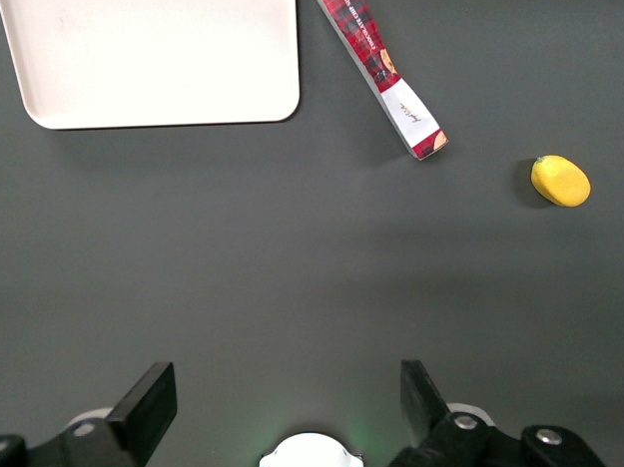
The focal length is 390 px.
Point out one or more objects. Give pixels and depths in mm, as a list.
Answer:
- box (381, 74): 482 mm
- tray (152, 54): 513 mm

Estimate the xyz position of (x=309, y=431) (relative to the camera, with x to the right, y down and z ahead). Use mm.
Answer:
(-5, 347, 670)

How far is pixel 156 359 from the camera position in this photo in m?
0.64

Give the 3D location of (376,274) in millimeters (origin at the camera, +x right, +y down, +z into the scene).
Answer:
(99, 63, 589)

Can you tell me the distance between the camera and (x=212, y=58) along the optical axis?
51.5 centimetres

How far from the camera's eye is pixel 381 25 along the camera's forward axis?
0.50m

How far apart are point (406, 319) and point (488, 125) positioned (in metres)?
0.31

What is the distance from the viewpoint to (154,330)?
625 mm

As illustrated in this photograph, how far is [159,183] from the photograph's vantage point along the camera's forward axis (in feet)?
1.83

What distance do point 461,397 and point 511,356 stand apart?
0.11 metres

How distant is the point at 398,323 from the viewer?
608mm

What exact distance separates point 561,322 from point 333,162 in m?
0.43

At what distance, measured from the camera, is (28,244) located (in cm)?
58.9

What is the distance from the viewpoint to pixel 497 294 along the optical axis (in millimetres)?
591

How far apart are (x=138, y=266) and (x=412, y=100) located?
0.46 m

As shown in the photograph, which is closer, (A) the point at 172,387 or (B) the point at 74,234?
(A) the point at 172,387
